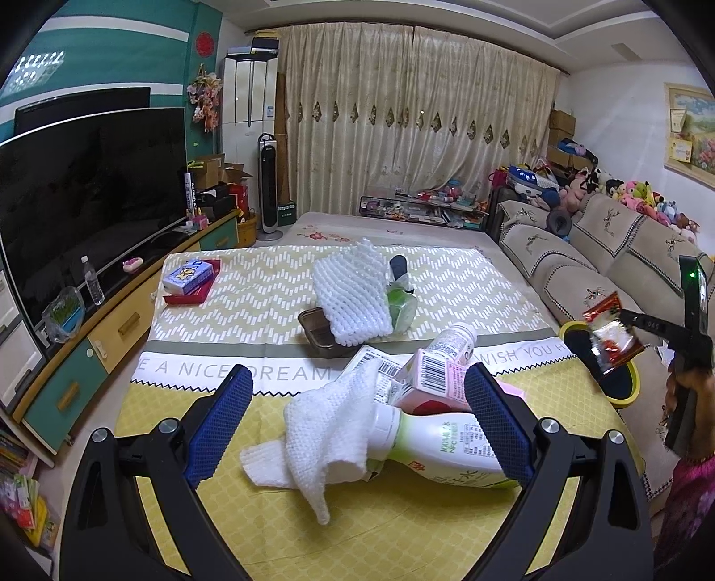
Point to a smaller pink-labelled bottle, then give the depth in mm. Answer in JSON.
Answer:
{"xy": [458, 339], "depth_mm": 266}

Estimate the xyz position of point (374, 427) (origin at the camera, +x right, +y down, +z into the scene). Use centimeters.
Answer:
(1.2, 8.3, 15.8)

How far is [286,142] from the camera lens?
247.7cm

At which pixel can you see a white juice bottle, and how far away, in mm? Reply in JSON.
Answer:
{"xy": [447, 447], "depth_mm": 152}

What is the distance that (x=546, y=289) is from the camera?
4.372 feet

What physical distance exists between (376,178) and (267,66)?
63.70 inches

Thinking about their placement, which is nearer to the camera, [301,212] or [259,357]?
[259,357]

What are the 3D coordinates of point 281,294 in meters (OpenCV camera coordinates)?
(-0.108, 0.000, 0.395)

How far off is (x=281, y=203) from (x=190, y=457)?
9.032ft

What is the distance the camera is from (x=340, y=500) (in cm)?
16.7

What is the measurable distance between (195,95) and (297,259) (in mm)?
2197

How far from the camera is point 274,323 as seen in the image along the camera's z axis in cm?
34.0

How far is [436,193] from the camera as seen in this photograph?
258.1 cm

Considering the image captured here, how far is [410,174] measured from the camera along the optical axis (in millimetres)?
2647

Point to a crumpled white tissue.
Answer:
[331,438]

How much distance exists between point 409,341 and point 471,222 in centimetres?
245.3

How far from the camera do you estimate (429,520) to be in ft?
0.499

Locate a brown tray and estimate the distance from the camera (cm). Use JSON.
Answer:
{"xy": [317, 331], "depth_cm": 31.7}

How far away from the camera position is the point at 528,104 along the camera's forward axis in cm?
192.5

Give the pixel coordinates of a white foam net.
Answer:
[353, 300]

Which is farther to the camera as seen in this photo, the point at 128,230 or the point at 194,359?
the point at 128,230

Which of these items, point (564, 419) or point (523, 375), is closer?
point (564, 419)

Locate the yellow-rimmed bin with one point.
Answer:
[626,398]
